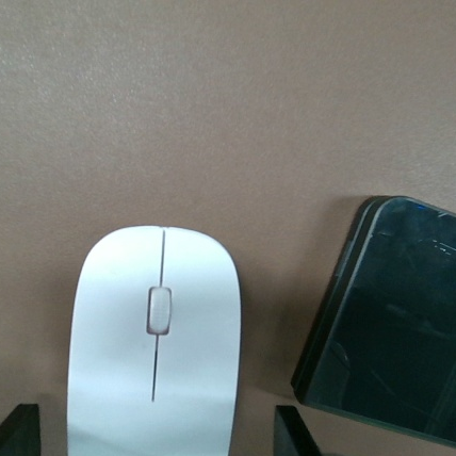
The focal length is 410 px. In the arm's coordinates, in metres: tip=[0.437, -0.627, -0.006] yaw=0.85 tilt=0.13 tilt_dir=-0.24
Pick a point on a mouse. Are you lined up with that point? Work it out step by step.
Mouse: pixel (156, 368)
Spot straight below the gripper: (157, 416)
Offset right in the picture ~ 0.000 m
Offset up in the picture ~ 0.026 m
Picture right, in the arm's axes = (cos(yaw), sin(yaw)) = (cos(0.85), sin(0.85)) = (0.660, 0.751)
Picture up, in the arm's axes = (-sin(yaw), cos(yaw)) = (-0.751, 0.660)
Move = offset right * picture right + offset up * picture up = 0.000 * (0.660, 0.751) + 0.026 * (-0.751, 0.660) = (-0.020, 0.017) m
New position = tip + move = (0.437, -0.627) + (-0.020, 0.017) = (0.417, -0.610) m
Length of the move = sqrt((-0.020)**2 + 0.017**2) = 0.026 m
Lined up (within 0.02 m)? 0.026 >= 0.02, so no
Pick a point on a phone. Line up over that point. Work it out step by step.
Phone: pixel (414, 321)
Spot straight below the gripper: (157, 416)
Offset right in the picture ~ 0.094 m
Offset up in the picture ~ 0.040 m
Picture right, in the arm's axes = (cos(yaw), sin(yaw)) = (cos(0.85), sin(0.85)) = (0.660, 0.751)
Picture up, in the arm's axes = (-sin(yaw), cos(yaw)) = (-0.751, 0.660)
Move = offset right * picture right + offset up * picture up = 0.094 * (0.660, 0.751) + 0.040 * (-0.751, 0.660) = (0.032, 0.097) m
New position = tip + move = (0.437, -0.627) + (0.032, 0.097) = (0.469, -0.530) m
Length of the move = sqrt(0.032**2 + 0.097**2) = 0.102 m
Lined up to begin with (within 0.02 m)? 0.102 >= 0.02, so no
